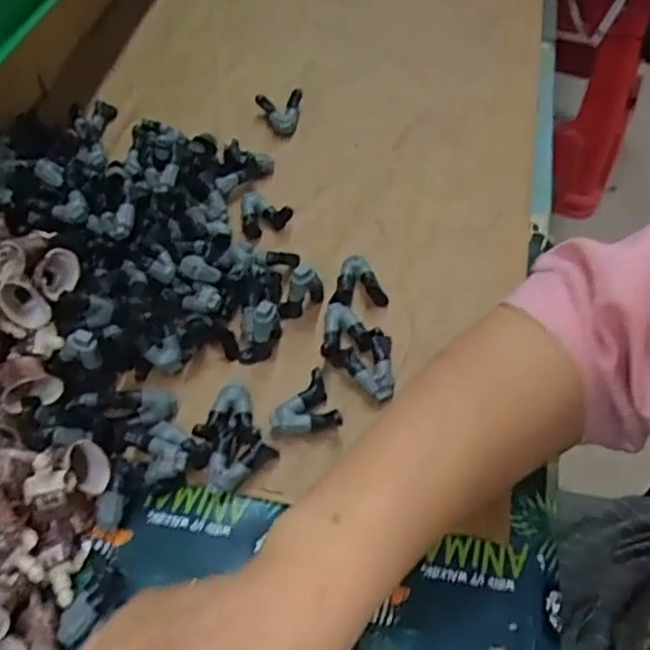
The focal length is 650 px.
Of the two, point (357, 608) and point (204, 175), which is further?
point (204, 175)

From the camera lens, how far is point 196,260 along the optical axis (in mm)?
396

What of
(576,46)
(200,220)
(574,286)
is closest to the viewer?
(574,286)

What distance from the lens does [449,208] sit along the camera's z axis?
1.573 feet

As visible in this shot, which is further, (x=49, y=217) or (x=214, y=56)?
(x=214, y=56)

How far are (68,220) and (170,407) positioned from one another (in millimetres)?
152

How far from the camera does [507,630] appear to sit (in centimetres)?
30.7

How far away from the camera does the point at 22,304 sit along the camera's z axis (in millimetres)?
388

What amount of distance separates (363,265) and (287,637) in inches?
9.87

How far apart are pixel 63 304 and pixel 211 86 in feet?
0.928

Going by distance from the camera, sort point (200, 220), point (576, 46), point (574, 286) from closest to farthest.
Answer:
point (574, 286) < point (200, 220) < point (576, 46)

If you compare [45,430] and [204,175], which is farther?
[204,175]

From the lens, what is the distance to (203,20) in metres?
0.638

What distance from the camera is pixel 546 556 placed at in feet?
1.077

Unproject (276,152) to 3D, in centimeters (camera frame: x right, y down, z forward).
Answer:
(-3.9, -13.8, 51.6)

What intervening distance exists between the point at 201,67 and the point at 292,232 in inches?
9.09

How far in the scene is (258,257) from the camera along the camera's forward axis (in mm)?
435

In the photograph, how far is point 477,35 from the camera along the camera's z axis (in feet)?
2.047

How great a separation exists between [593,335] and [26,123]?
44.9 centimetres

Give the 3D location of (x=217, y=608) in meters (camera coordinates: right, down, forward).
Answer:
(-0.038, 0.099, 0.226)

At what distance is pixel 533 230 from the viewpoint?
1.499ft

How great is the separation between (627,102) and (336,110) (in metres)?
1.070

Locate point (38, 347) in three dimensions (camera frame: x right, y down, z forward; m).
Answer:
(-0.168, 0.013, 0.379)
